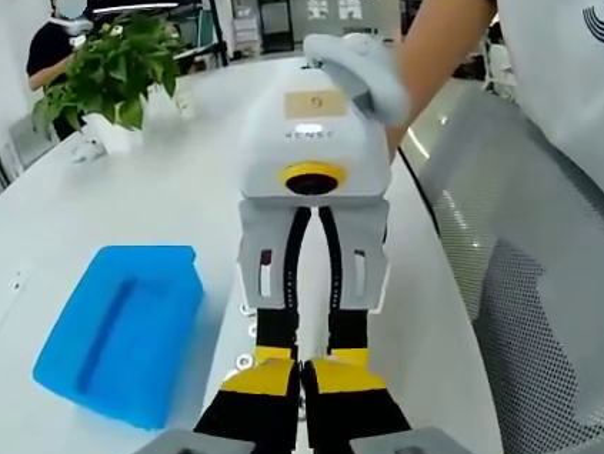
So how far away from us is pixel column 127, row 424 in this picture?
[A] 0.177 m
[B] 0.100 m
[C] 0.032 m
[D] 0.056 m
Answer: A
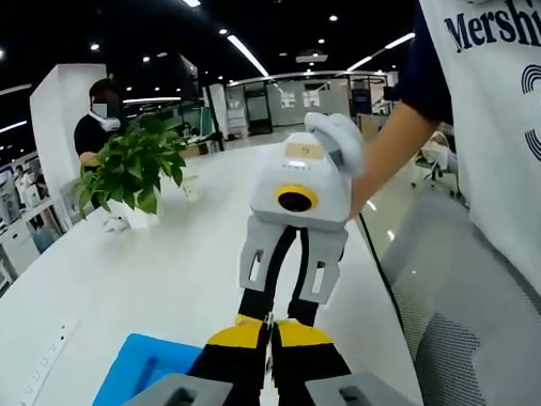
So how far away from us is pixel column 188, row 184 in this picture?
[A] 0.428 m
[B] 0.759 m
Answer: B
